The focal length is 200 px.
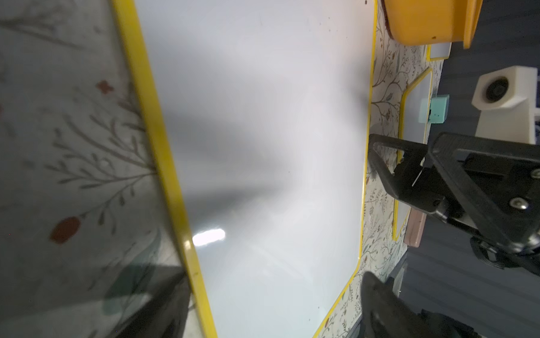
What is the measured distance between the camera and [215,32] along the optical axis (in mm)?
86

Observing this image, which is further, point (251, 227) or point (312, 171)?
point (312, 171)

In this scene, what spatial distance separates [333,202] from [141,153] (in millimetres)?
166

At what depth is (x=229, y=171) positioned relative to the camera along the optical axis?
0.343ft

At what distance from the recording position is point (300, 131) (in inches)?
5.49

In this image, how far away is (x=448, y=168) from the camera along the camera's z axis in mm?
132

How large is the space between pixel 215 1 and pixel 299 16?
58 millimetres

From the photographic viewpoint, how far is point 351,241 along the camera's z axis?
24.9 centimetres

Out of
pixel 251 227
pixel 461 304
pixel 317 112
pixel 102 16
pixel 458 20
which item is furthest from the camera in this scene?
pixel 461 304

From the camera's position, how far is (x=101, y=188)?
0.07 metres

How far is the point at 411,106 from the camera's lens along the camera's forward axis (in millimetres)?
359

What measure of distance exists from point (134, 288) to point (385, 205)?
36.7 centimetres

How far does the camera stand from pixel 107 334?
0.08 m

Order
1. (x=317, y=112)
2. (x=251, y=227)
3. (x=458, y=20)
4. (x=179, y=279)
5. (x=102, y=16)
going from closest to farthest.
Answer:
(x=102, y=16)
(x=179, y=279)
(x=251, y=227)
(x=317, y=112)
(x=458, y=20)

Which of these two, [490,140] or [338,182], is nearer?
[490,140]

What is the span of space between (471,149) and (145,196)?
0.19 m

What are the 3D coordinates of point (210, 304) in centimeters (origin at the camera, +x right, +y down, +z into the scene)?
(-3.1, 6.7, 10.9)

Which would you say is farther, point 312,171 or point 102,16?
point 312,171

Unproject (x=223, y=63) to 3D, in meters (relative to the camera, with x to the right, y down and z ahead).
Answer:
(-0.021, -0.044, 0.091)

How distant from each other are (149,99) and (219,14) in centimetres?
4.6

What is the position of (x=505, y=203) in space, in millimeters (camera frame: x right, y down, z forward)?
(150, 20, 126)

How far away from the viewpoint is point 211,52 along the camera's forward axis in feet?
0.28

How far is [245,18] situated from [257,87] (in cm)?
2.9
